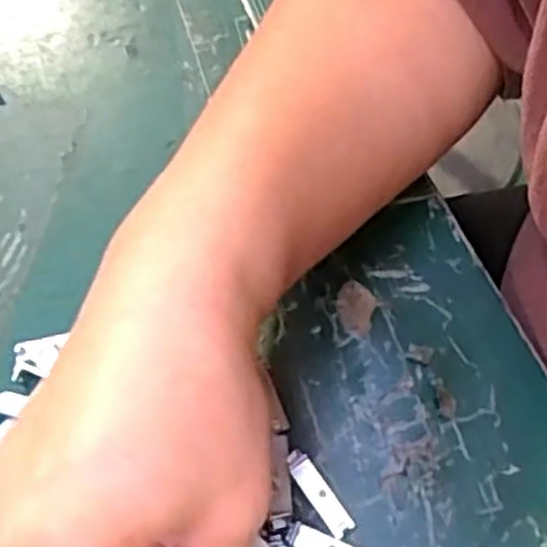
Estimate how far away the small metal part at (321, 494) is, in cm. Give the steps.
Edges: (289, 453), (347, 533)
Actual span ~ 3.1 cm
Span in the image = sqrt((347 - 289)**2 + (533 - 453)**2) = 99 px
Focal length ~ 810 px
Depth = focal length * actual span / span in the image = 810 * 3.1 / 99 = 25.4 cm
